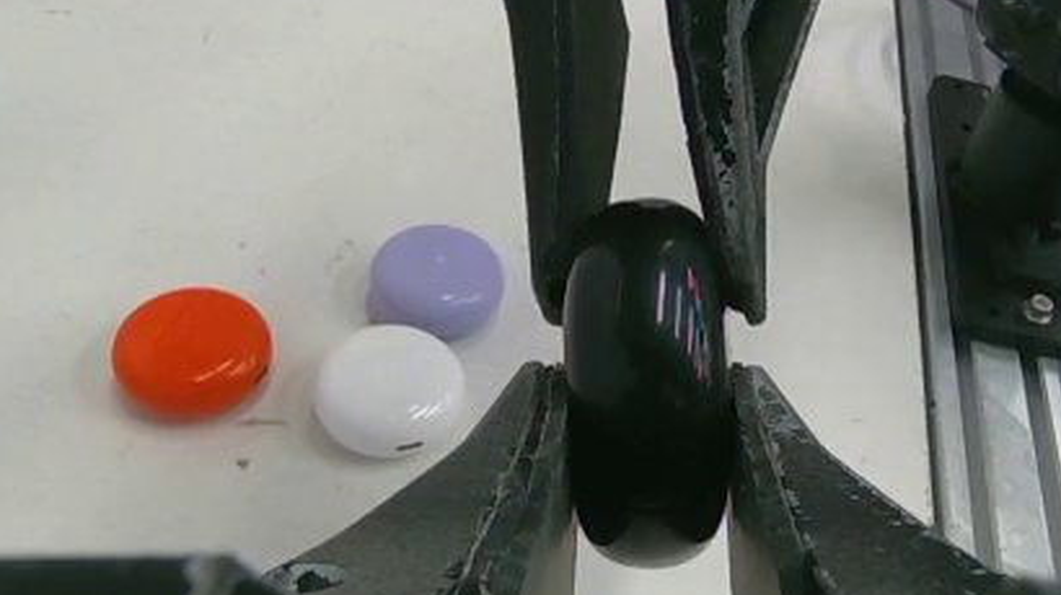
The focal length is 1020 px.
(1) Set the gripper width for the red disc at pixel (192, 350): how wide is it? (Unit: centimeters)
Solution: 4.8
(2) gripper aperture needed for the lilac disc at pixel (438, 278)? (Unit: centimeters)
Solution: 4.8
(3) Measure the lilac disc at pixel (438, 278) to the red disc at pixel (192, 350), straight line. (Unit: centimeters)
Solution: 8.6
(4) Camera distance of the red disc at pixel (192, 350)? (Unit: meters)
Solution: 0.329
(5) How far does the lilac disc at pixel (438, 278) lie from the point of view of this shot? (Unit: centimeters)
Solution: 37.0
